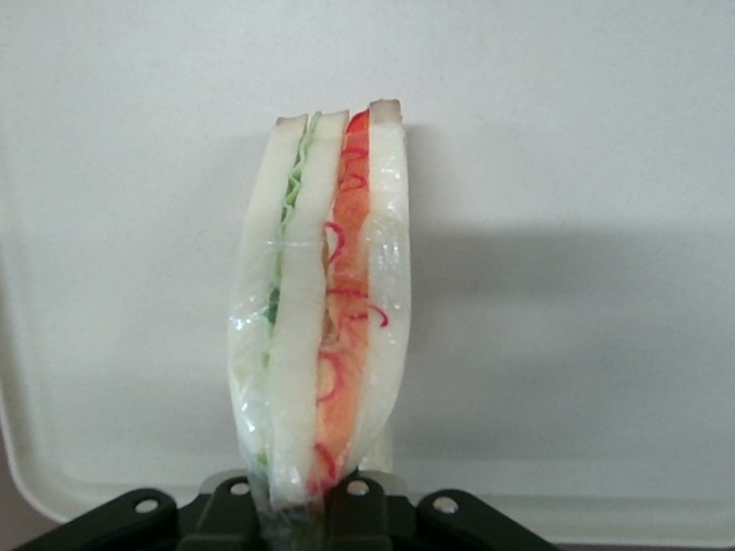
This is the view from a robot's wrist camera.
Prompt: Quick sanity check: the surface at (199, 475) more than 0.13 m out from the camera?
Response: yes

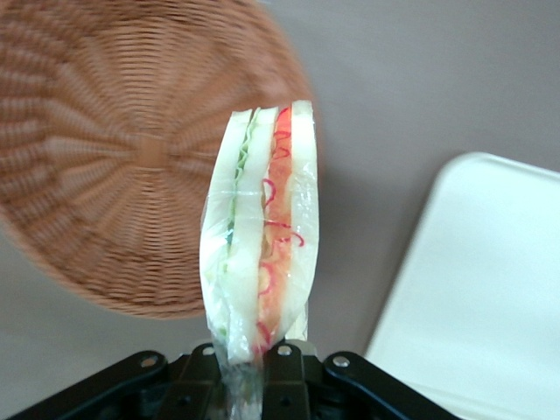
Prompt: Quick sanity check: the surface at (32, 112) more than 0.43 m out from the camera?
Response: no

